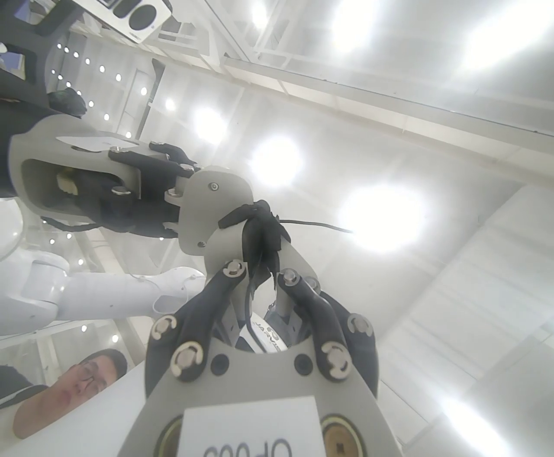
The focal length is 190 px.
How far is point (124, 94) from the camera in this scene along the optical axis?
17.228 ft

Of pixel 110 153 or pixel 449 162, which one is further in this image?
pixel 449 162

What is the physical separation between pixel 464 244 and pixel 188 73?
307.14 inches

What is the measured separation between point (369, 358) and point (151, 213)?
4.69 inches

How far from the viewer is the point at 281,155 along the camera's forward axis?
17.782ft

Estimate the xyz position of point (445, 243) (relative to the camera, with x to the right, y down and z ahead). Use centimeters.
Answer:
(400.0, 37.5, 430.8)

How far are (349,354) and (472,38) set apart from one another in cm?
626.3

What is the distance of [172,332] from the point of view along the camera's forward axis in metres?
0.070

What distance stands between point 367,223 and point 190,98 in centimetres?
571.4

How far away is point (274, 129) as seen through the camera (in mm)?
5405

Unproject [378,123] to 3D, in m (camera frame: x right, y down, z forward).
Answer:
(2.604, -2.413, 4.500)

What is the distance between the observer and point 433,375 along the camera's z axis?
4203mm

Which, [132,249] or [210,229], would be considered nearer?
[210,229]

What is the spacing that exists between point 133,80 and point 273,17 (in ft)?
13.210

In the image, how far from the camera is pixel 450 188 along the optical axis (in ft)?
14.077

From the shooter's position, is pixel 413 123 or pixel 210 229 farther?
pixel 413 123

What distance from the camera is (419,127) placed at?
4.171 metres

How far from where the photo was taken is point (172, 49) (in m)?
4.828

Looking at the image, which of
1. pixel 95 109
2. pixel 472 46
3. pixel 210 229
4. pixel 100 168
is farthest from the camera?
pixel 95 109

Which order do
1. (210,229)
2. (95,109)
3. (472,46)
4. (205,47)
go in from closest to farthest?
1. (210,229)
2. (472,46)
3. (205,47)
4. (95,109)

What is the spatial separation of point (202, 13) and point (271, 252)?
6.195 metres

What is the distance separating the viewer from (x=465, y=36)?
141.36 inches

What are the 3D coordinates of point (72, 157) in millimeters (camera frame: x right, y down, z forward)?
(-89, -32, 88)
